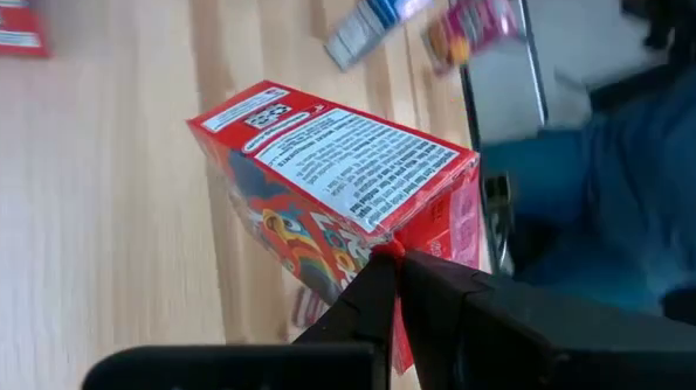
How far is the surface at [267, 29] from where the picture was taken? Report lengths in meters. Return JSON.
=> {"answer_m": 0.451}
How far are the surface at [482, 308] and the surface at [531, 55] from each other? Report lengths in meters. Return JSON.
=> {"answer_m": 2.535}
Check whether the distance from the camera to the surface at [300, 109] is below 0.34 metres. Return JSON.
=> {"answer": true}
Can you tell how far the surface at [522, 85] is from the camera? Report lengths in meters. Return JSON.
=> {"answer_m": 2.064}
which is deeper the surface at [436, 41] or the surface at [263, 272]
Return JSON.
=> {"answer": "surface at [436, 41]"}
Measure how far the surface at [436, 41] and the surface at [263, 272] are from each other. Report lengths in meters. Return JSON.
=> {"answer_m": 0.424}
Using depth, how far is the surface at [267, 29] from the surface at [300, 109]? Report lengths in meters. Return JSON.
=> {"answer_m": 0.339}
Compared with the surface at [531, 55], is the surface at [482, 308] farther from the camera? Return JSON.
=> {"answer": false}
